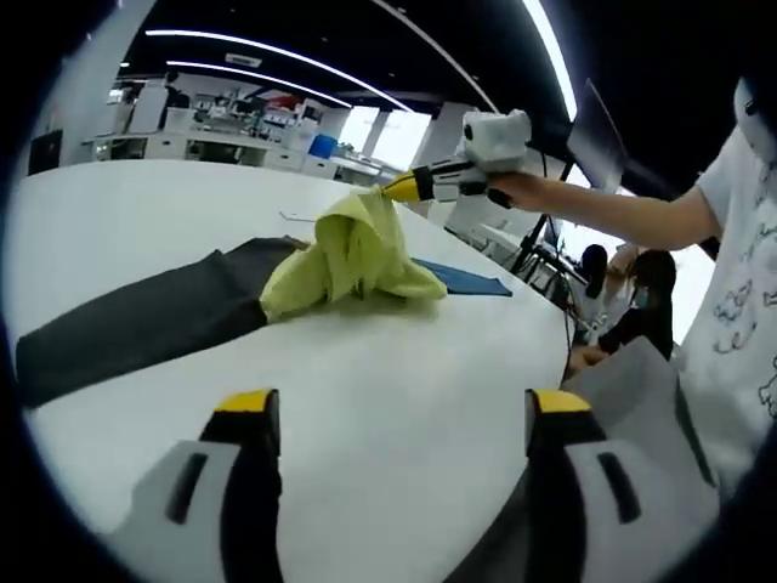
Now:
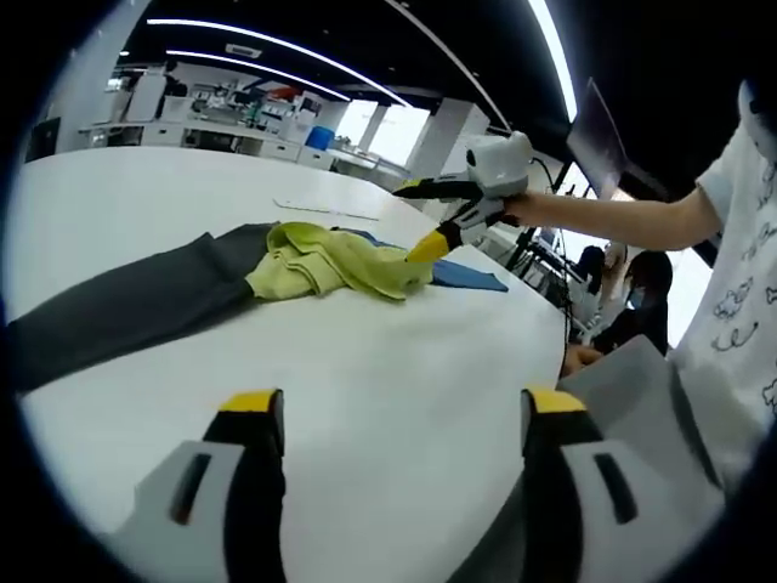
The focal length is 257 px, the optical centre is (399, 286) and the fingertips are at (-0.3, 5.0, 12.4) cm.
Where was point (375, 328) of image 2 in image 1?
[383, 338]
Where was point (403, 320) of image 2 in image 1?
[410, 329]
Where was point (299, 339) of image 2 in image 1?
[308, 349]
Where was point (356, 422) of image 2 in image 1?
[361, 427]
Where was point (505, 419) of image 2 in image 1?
[507, 422]
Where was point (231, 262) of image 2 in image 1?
[241, 277]
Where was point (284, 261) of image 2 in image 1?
[293, 272]
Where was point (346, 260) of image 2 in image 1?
[354, 268]
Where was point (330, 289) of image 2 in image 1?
[338, 299]
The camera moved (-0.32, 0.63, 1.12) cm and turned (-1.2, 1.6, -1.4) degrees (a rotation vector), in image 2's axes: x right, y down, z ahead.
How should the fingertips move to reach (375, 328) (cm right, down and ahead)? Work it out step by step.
Match in image 1: (383, 338)
Lens distortion: small
With the camera's turn undone = (383, 338) rotated by (1.2, -1.6, 1.4) degrees = (375, 332)
Shift in y = 332 - 328 = 4 px, too small to triangulate
Estimated depth ≈ 28.0 cm
Right of the camera = (x - centre x) * depth / focal length = (375 - 399) * 28.0 / 257 = -2.6 cm
Down from the camera = (y - centre y) * depth / focal length = (328 - 286) * 28.0 / 257 = 4.6 cm
Offset = (right, down, depth) - fingertips = (-2.6, 4.6, 28.0) - (-0.3, 5.0, 12.4) = (-2.3, -0.4, 15.6) cm
Would the fingertips close on that exact spot? no
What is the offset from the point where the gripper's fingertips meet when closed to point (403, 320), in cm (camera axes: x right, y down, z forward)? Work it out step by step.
Match in image 1: (410, 329)
Lens distortion: small
With the camera's turn undone = (410, 329) rotated by (1.2, -1.6, 1.4) degrees = (402, 324)
Shift in y = 324 - 320 = 4 px, too small to triangulate
Estimated depth ≈ 31.9 cm
Right of the camera = (x - centre x) * depth / focal length = (403 - 399) * 31.9 / 257 = 0.5 cm
Down from the camera = (y - centre y) * depth / focal length = (320 - 286) * 31.9 / 257 = 4.2 cm
Offset = (right, down, depth) - fingertips = (0.5, 4.2, 31.9) - (-0.3, 5.0, 12.4) = (0.8, -0.8, 19.5) cm
Would the fingertips close on that exact spot? no
